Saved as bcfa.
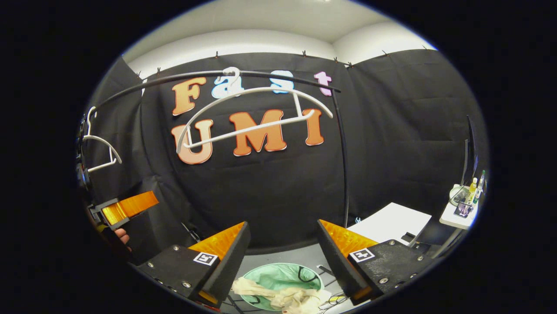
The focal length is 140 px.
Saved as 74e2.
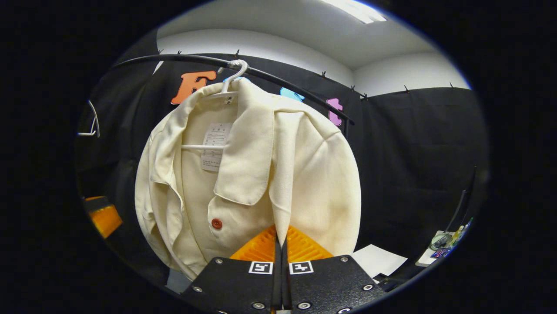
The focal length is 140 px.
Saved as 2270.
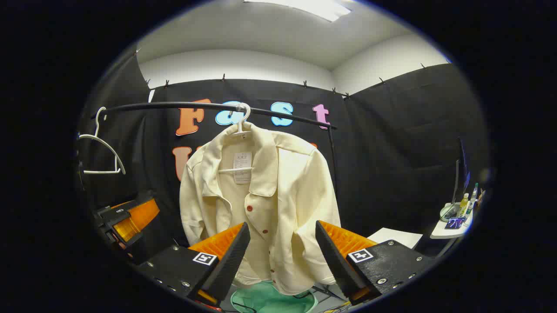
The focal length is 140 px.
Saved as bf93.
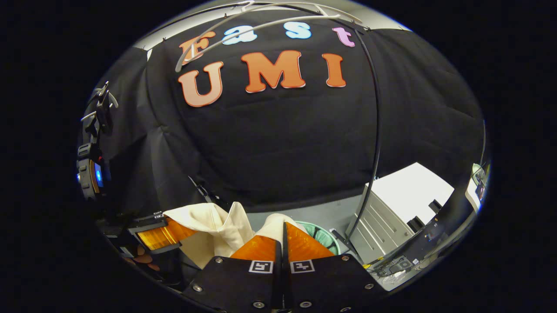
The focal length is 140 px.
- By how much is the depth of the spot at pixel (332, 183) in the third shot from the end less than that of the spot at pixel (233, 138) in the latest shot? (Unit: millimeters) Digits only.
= 694
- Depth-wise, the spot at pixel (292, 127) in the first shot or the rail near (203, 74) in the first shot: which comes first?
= rail near (203, 74) in the first shot
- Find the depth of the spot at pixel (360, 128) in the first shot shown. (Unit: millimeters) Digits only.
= 1234
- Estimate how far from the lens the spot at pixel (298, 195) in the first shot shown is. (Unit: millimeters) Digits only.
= 1029
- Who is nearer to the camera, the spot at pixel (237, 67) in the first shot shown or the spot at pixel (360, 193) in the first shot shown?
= spot at pixel (237, 67) in the first shot shown
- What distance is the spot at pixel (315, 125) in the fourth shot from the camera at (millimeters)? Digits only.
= 880
